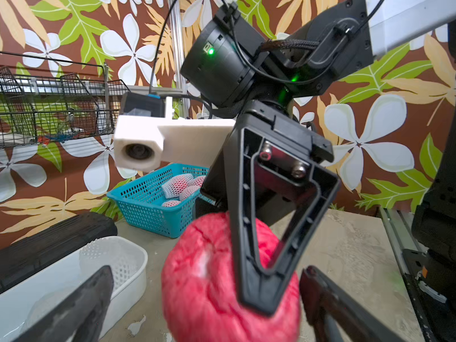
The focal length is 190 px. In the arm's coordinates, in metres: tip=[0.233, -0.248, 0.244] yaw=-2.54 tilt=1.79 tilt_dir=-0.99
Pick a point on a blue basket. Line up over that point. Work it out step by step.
Blue basket: pixel (147, 208)
Spot straight below the gripper: (208, 277)
Error right in the picture: about -0.165 m
Error up in the picture: about 0.376 m
Picture right, in the arm's axes = (cos(yaw), sin(yaw)) = (cos(-2.54), sin(-2.54)) = (-0.824, -0.566)
Picture up, in the arm's axes = (-sin(yaw), cos(yaw)) = (0.566, -0.824)
Move = error right * picture right + error up * picture up = -0.165 * (-0.824, -0.566) + 0.376 * (0.566, -0.824) = (0.349, -0.216) m
Target = tip + move = (0.233, -0.248) + (0.349, -0.216) = (0.582, -0.464) m
Distance to move = sqrt(0.349^2 + (-0.216)^2) = 0.410 m
Already lined up (within 0.02 m)? 0.410 >= 0.02, so no
